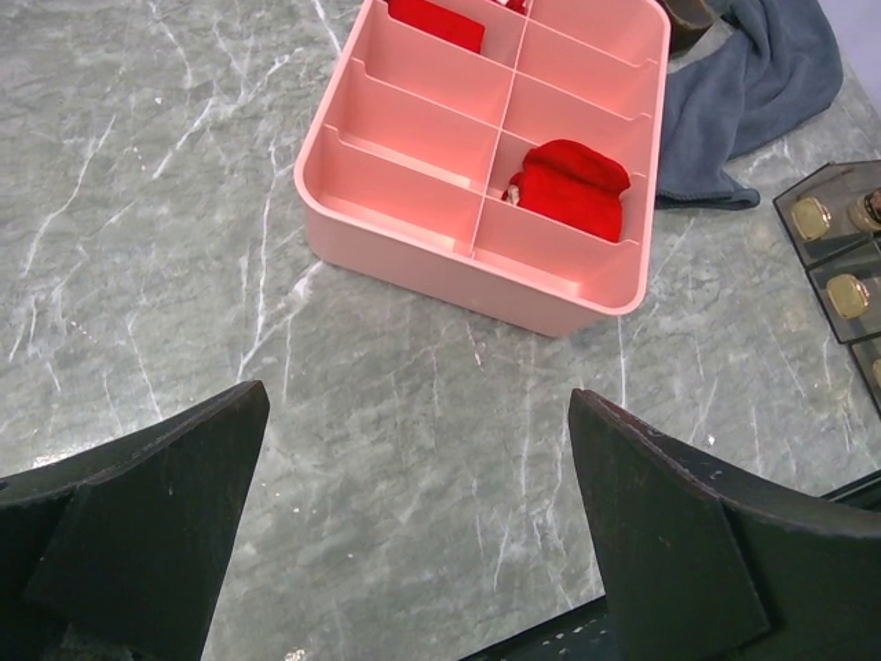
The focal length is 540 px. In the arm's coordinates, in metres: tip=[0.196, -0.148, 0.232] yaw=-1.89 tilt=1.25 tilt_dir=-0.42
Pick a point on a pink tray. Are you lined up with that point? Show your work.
Pink tray: at (423, 130)
Spot straight below the gripper: (331, 474)
Gap right in the picture: about 0.043 m
Gap up in the picture: about 0.249 m
Picture right, in the arm's axes = (cos(yaw), sin(yaw)) = (cos(-1.89), sin(-1.89)) = (-0.314, -0.949)
Picture up, in the arm's axes = (-sin(yaw), cos(yaw)) = (0.949, -0.314)
Move = gap right * picture right + gap up * picture up = 0.043 * (-0.314, -0.949) + 0.249 * (0.949, -0.314) = (0.223, -0.119) m
New position = tip + move = (0.196, -0.148) + (0.223, -0.119) = (0.419, -0.267) m
Distance to move = sqrt(0.223^2 + (-0.119)^2) = 0.253 m
Lined up (within 0.02 m)? 0.253 >= 0.02, so no
